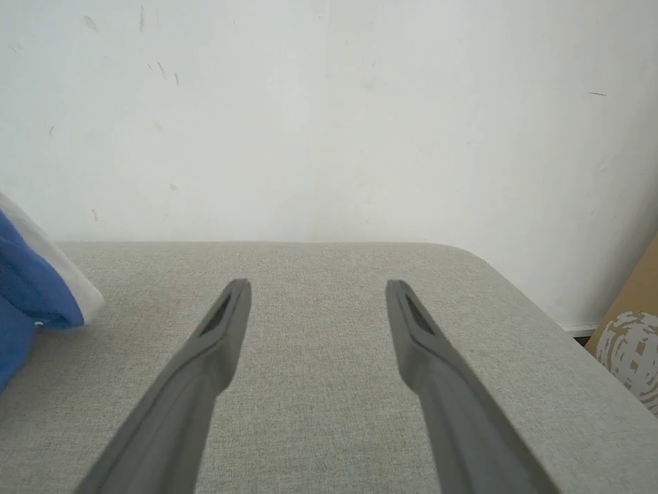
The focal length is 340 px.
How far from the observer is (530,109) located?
539mm

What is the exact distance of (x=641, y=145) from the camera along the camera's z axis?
59.1cm

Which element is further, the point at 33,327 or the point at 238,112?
the point at 238,112

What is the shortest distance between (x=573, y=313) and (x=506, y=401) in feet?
2.187

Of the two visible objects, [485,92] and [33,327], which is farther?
[485,92]

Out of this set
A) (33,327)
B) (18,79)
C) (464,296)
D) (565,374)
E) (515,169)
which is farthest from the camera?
(515,169)

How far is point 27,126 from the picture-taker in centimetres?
45.5

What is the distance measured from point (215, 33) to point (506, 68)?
0.410 m

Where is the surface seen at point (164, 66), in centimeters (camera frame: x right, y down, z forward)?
(-21.6, -23.7, 44.9)

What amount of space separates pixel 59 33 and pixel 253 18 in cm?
24.3

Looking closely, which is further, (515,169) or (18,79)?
(515,169)

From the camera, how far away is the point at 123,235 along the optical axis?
543mm

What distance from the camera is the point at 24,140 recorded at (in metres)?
0.462

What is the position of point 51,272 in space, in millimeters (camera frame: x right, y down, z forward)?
(-181, 16, 211)

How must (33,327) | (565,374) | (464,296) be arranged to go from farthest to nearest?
(464,296), (565,374), (33,327)

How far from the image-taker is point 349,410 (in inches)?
8.71

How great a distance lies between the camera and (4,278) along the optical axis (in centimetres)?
19.9

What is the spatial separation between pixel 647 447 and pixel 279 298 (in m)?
0.309

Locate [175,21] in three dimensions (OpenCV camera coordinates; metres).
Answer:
(-0.192, -0.282, 0.429)

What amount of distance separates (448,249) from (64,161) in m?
0.582

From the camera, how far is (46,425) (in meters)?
0.187

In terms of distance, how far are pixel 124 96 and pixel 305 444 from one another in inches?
19.34

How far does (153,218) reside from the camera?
1.761 ft
